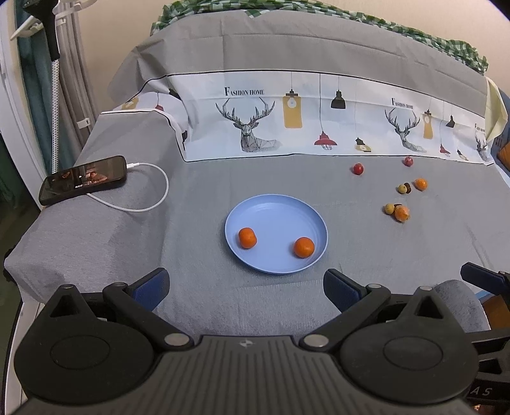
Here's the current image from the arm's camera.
Prompt: Hey, quick one: is the plate at [279, 219] or the orange at [303, 247] the smaller object in real life?
Response: the orange

Prompt: Which side is the phone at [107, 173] on compared to the plate at [279, 219] in the image, right or left?
Response: left

Prompt: Could you work out how the orange at [303, 247] must move to reach the plate at [279, 219], in terms of the camera's left/right, up/down and forward/back? (Unit: centimetres)
Response: 3.5 cm to the left; 4.7 cm up; 7.4 cm forward

Prompt: The plate at [279, 219] stays put; to reach it, must the phone move farther from the camera or closer to it?
Response: farther

Prompt: On the image's horizontal axis, does the grey cloth at [82, 242] fall left or right of the orange at [303, 247]?
Response: left

Prompt: Seen from the camera, does the grey cloth at [82, 242] have to move closer or farther to get over to the orange at [303, 247]?
Response: farther

Prompt: Considering only the image's vertical axis, to reach the phone, which way does the grey cloth at [82, 242] need to move?
Response: up

